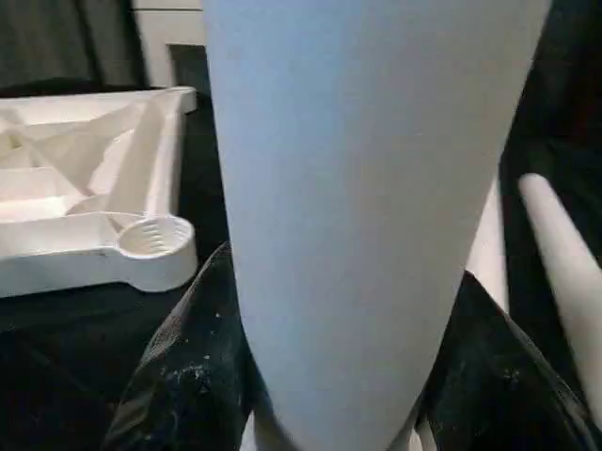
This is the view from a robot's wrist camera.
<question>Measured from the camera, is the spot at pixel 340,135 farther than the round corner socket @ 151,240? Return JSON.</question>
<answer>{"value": false}</answer>
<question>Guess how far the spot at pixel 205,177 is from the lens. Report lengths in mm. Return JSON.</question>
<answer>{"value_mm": 426}</answer>
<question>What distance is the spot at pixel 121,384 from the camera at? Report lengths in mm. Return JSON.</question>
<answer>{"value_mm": 200}</answer>
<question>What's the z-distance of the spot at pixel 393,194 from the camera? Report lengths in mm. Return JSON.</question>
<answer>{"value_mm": 48}</answer>
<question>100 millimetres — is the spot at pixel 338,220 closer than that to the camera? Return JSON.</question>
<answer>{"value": true}</answer>
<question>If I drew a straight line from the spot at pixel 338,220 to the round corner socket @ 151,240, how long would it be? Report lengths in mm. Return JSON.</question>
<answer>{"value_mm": 258}</answer>
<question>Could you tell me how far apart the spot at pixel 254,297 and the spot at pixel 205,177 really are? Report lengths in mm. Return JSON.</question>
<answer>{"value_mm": 384}</answer>
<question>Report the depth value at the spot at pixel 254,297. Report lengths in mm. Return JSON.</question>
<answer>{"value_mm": 63}</answer>
